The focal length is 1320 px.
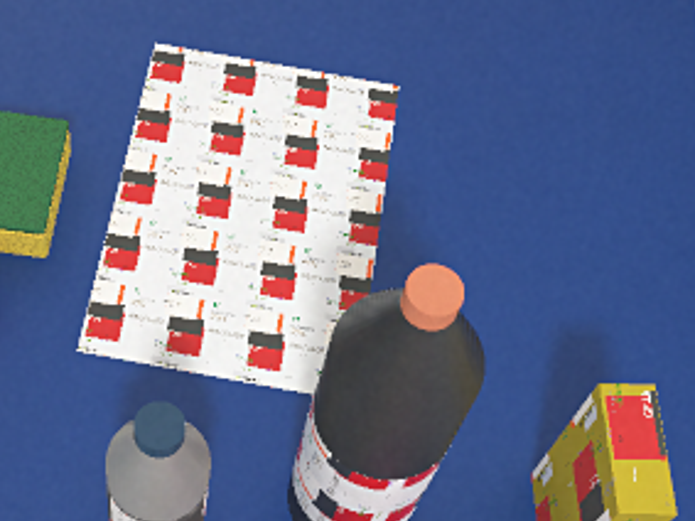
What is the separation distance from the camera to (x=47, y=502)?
2.970 feet

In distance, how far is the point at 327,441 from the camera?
781 mm

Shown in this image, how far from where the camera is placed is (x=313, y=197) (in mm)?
1063

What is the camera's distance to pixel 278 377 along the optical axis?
0.979 m

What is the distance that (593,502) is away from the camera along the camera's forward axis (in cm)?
83.5

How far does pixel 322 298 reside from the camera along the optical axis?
40.07 inches

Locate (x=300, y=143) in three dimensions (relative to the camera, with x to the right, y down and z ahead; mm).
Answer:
(-39, -96, 1088)

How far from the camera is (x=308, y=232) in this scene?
104.6cm

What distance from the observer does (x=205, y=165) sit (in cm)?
106.4

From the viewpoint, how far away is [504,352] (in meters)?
1.017
